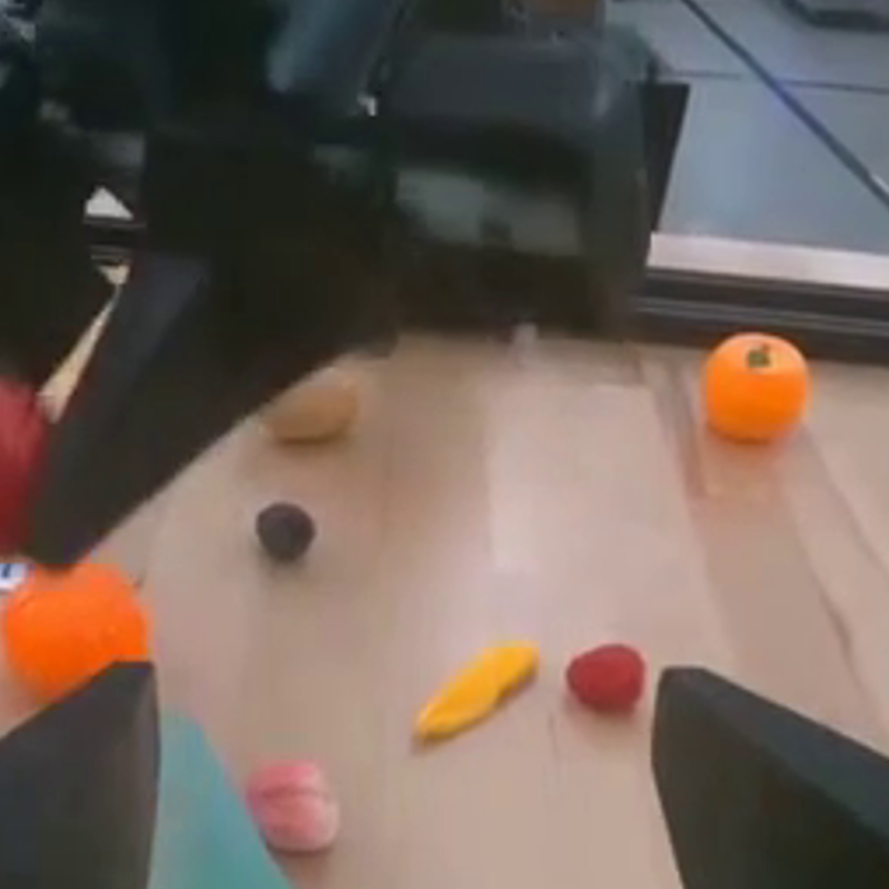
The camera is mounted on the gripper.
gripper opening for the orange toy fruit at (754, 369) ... 1.9 inches
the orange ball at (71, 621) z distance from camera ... 15.3 inches
